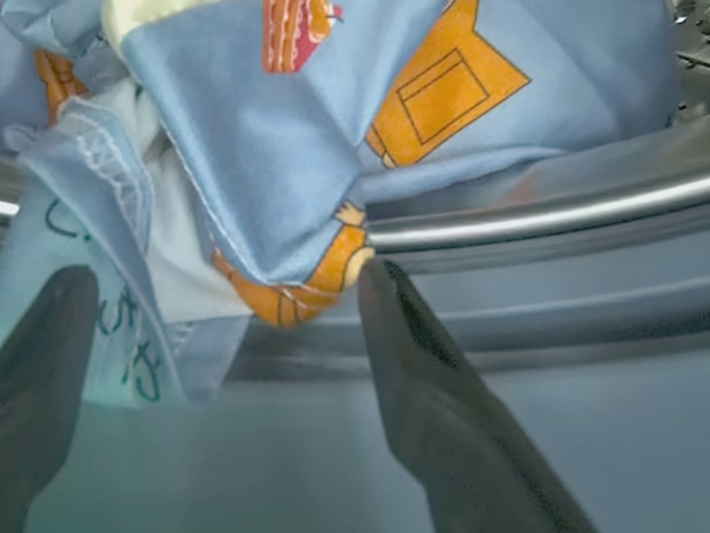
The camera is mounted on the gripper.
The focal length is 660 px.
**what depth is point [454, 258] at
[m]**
about 0.150 m

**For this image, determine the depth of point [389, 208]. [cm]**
about 15.4 cm

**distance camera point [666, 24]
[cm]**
about 18.0 cm

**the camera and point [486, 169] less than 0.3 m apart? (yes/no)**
yes

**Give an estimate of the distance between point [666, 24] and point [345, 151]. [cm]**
about 10.3 cm

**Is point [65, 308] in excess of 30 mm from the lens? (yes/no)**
yes

